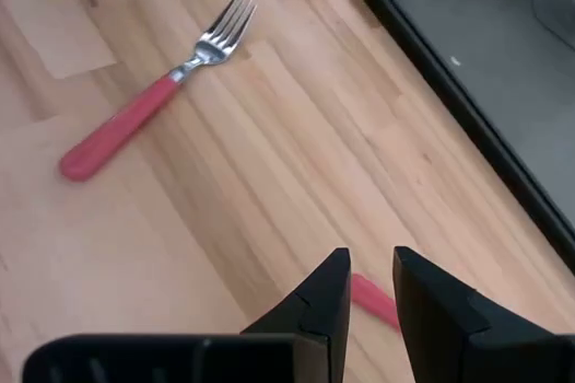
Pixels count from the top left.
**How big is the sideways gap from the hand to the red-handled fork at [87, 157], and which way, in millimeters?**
Approximately 174 mm left.

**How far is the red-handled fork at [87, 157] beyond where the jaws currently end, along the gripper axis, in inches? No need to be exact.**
5 in forward.

